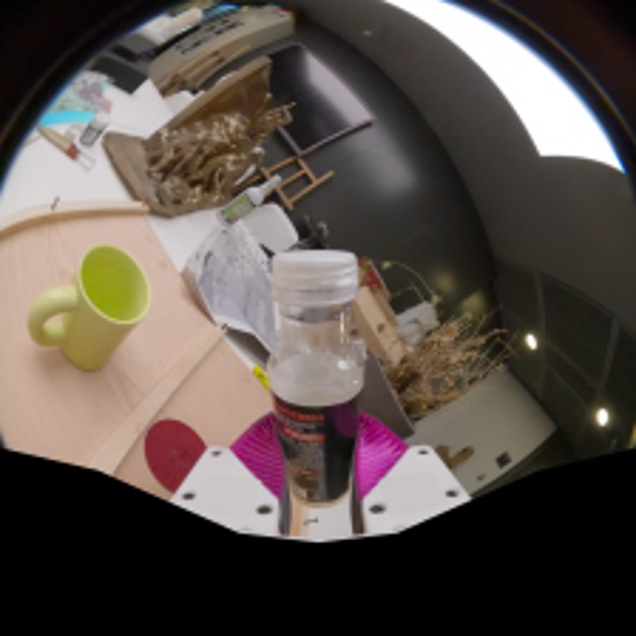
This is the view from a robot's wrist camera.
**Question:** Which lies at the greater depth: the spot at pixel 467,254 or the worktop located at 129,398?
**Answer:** The spot at pixel 467,254 is more distant.

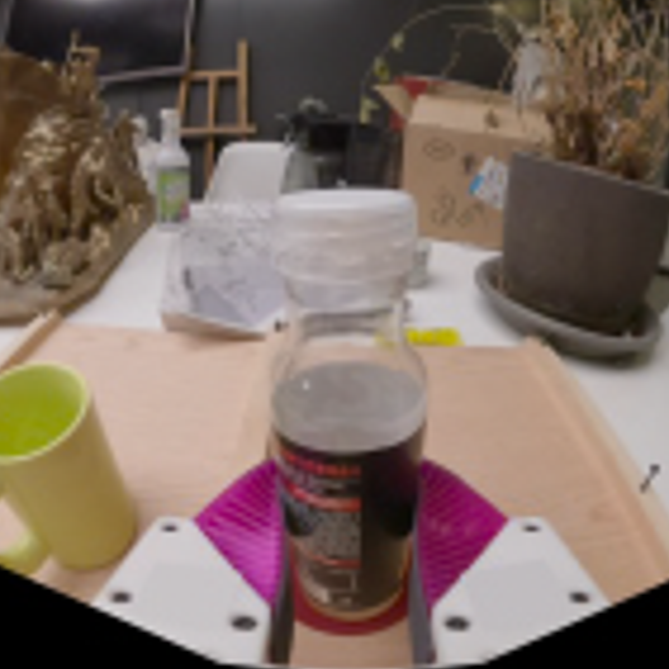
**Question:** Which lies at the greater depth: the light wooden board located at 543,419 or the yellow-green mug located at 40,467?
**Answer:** The light wooden board is more distant.

